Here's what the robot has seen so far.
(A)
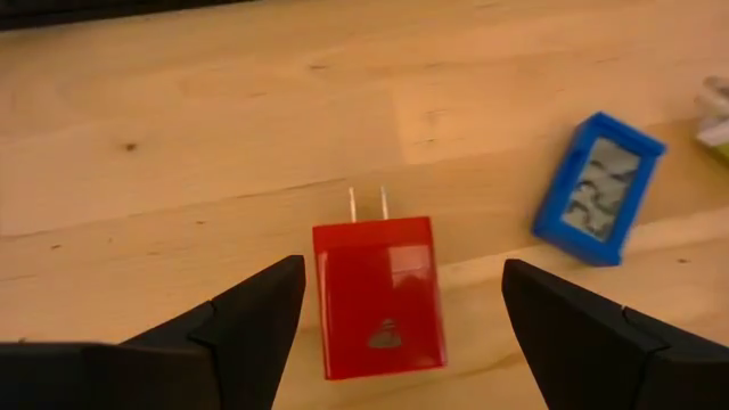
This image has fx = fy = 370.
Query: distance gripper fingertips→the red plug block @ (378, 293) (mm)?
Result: roughly 21 millimetres
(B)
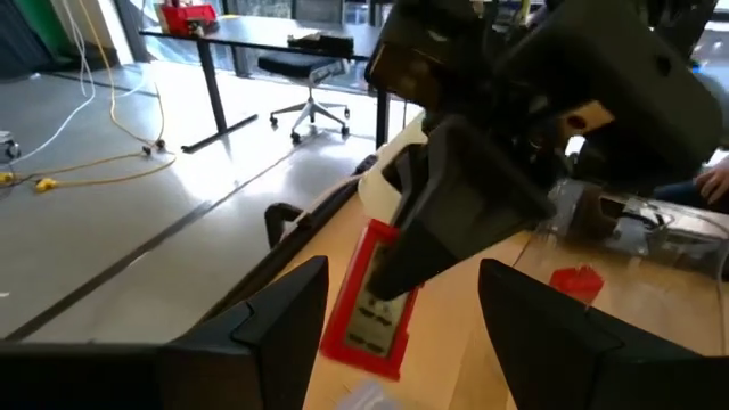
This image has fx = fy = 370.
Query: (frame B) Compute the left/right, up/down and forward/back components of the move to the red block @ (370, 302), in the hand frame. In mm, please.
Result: 9 millimetres left, 35 millimetres down and 36 millimetres forward to get there.
